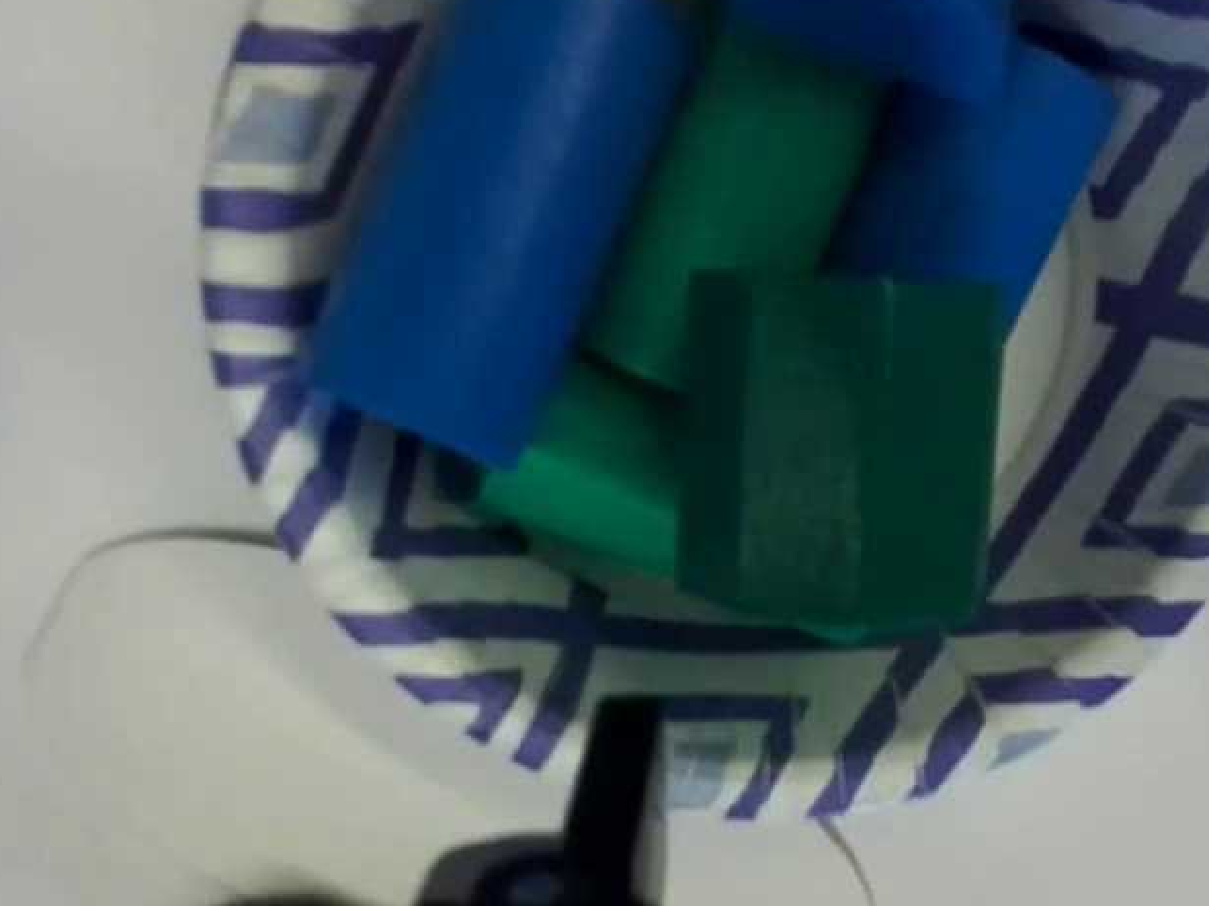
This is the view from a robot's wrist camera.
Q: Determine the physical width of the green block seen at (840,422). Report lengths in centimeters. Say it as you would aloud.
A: four centimetres
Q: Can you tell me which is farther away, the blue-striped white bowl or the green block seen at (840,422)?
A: the blue-striped white bowl
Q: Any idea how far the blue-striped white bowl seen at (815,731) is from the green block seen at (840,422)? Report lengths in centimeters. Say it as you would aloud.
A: six centimetres
